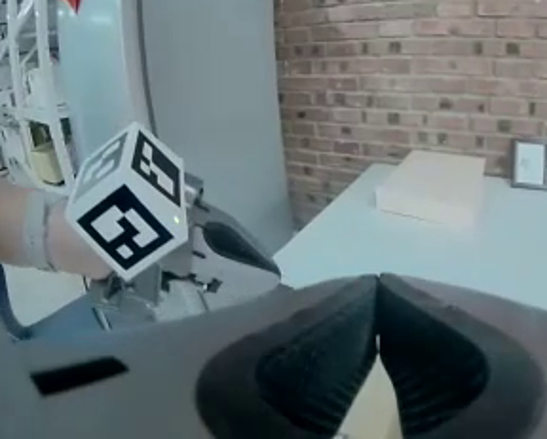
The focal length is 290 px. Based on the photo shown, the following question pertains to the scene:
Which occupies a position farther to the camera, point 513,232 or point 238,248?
point 513,232

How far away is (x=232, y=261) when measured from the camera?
27.9 centimetres

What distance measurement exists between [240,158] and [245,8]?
473mm

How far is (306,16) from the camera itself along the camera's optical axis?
839 millimetres

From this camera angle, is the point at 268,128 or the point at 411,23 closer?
the point at 411,23

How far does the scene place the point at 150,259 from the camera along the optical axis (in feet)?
0.698

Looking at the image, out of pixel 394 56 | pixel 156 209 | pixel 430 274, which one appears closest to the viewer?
pixel 156 209

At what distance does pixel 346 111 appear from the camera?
0.928 m

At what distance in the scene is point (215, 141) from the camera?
84.1cm

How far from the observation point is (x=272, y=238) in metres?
1.189

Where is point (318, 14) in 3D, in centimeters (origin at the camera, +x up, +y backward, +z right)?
(68.3, -81.0, 11.0)

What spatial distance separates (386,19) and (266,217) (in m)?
0.813

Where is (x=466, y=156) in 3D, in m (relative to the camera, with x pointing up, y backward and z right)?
(0.170, -0.726, 0.577)

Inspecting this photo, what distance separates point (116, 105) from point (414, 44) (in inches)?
32.48

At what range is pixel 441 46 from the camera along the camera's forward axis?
2.043 feet

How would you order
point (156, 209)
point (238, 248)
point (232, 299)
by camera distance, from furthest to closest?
point (238, 248) > point (232, 299) > point (156, 209)

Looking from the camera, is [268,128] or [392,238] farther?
[268,128]

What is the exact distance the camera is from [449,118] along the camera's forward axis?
2.355 ft

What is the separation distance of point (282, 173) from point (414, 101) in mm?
579

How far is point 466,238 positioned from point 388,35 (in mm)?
648

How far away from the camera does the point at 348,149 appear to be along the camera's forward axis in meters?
0.998

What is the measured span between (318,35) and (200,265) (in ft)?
2.963

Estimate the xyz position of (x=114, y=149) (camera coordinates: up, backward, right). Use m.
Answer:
(0.045, -0.210, -0.118)
